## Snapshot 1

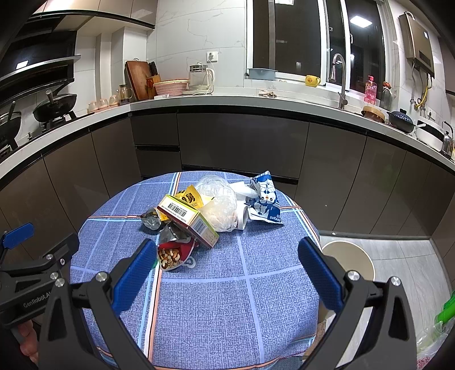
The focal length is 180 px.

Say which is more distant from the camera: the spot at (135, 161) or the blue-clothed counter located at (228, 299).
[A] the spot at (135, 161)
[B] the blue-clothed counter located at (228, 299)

A

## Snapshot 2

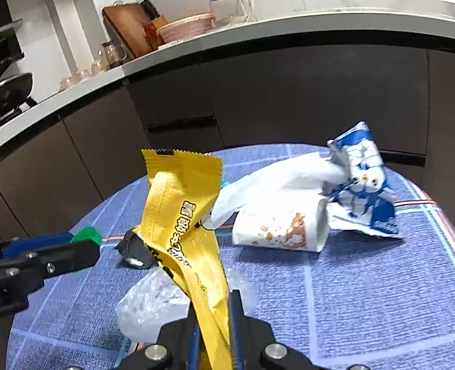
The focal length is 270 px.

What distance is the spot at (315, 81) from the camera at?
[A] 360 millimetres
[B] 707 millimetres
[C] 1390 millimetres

B

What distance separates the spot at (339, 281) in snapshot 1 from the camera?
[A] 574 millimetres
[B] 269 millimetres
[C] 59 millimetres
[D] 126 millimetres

C

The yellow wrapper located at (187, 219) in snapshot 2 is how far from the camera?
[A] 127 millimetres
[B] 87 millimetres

A

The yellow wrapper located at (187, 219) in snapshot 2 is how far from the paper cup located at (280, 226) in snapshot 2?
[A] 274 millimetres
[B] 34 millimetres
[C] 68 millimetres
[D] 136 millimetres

D

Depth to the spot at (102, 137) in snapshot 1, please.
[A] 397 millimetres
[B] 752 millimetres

B

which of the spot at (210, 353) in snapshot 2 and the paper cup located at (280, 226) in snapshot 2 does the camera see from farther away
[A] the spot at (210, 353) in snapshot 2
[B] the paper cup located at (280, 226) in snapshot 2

B

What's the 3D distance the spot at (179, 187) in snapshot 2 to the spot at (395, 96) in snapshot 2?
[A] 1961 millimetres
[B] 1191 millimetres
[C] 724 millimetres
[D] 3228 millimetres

C

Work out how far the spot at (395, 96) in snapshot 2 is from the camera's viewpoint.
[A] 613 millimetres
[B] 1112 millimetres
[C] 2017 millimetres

A

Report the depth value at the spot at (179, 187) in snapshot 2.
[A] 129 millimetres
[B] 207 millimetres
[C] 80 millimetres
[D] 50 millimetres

A

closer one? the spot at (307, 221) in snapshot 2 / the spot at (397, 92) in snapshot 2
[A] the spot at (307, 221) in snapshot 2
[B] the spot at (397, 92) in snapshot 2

A

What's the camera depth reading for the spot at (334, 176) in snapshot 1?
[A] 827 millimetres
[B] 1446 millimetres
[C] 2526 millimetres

A

